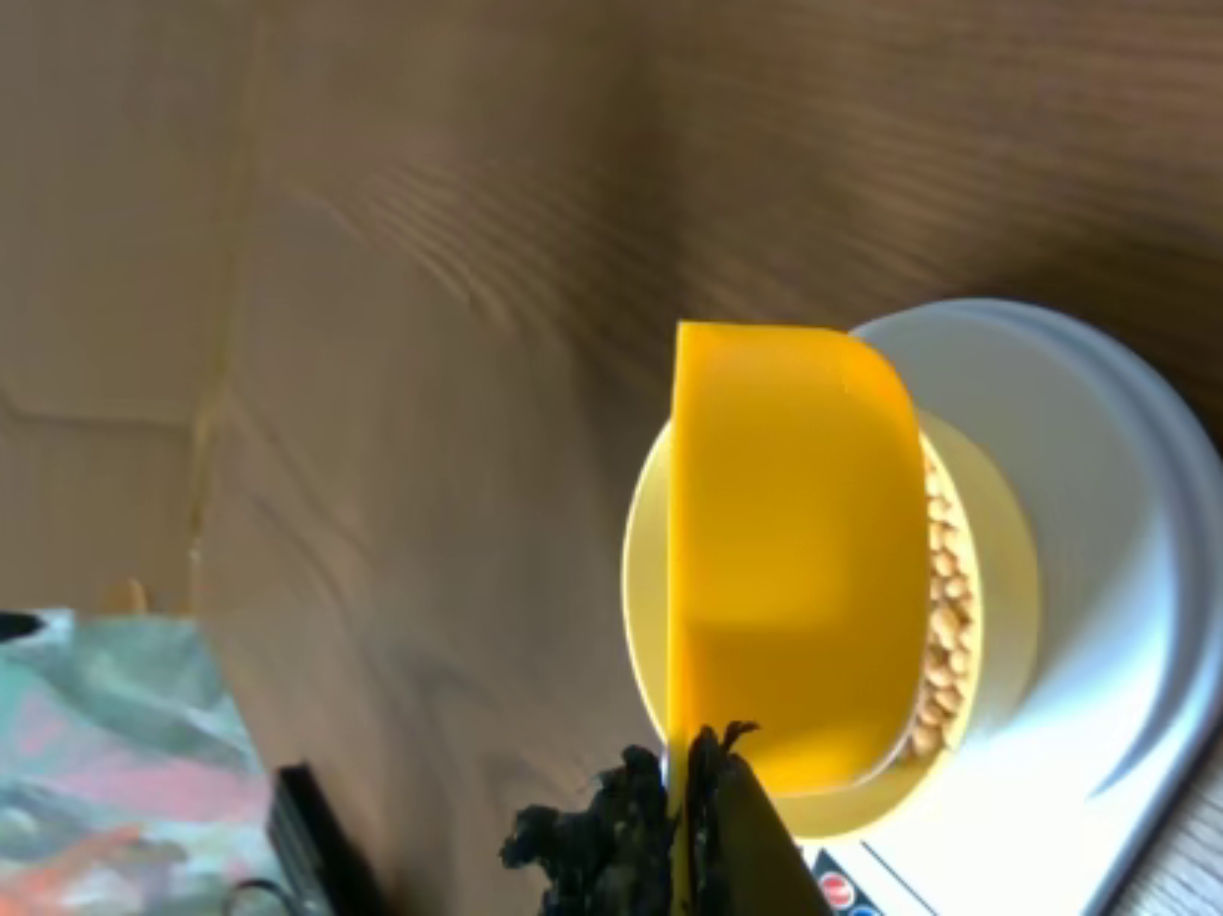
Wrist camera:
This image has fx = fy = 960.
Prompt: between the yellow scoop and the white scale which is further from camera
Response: the white scale

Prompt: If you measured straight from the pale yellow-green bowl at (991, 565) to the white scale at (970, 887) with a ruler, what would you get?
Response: 11.4cm

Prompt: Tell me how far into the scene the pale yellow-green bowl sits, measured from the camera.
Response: 19.7cm

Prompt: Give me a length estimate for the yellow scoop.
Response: 6.0cm

